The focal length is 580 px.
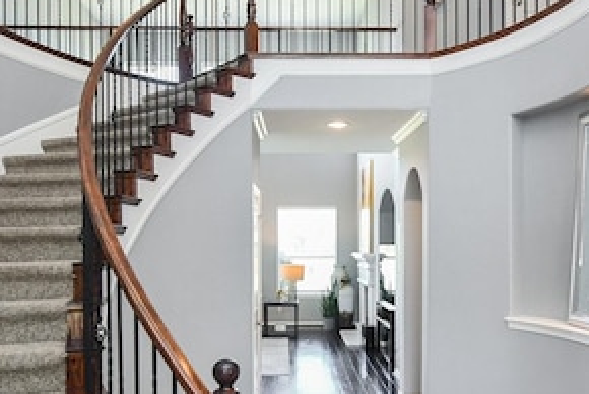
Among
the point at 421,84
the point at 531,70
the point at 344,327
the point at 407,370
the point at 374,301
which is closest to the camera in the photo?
the point at 531,70

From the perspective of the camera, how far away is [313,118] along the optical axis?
15.9 feet

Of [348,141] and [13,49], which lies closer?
[13,49]

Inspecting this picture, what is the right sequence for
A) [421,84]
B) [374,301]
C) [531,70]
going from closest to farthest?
[531,70] → [421,84] → [374,301]

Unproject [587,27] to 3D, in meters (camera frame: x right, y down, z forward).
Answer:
(1.59, -0.91, 3.14)

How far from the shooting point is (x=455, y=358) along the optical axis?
418 centimetres

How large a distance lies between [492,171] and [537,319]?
1.05 m

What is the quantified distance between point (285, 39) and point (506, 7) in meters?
5.58

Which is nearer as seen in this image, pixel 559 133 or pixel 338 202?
pixel 559 133

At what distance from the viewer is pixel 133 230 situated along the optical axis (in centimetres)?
356

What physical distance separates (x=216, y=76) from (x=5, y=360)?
2663 millimetres

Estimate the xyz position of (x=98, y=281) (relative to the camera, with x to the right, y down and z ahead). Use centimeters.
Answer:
(-75, 33, 227)

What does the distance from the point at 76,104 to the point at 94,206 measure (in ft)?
9.50

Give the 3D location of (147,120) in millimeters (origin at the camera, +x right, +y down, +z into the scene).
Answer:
(-1085, -553, 4470)

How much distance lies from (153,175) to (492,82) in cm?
235

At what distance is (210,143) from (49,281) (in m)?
1.72

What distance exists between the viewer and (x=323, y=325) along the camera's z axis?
398 inches

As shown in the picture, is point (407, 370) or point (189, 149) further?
point (407, 370)

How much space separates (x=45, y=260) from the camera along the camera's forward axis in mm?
3057

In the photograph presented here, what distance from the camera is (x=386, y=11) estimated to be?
8.06 meters

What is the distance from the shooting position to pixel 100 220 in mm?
2139

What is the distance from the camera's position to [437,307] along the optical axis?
4.27 meters

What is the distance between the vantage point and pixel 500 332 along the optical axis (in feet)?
12.8
